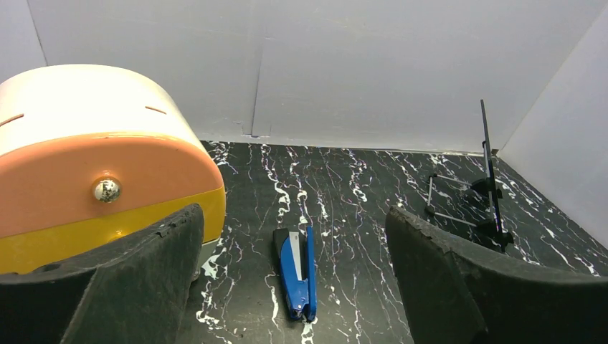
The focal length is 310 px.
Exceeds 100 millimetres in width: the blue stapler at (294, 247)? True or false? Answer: False
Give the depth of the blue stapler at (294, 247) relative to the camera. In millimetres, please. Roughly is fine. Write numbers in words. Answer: Four hundred eighty-four millimetres
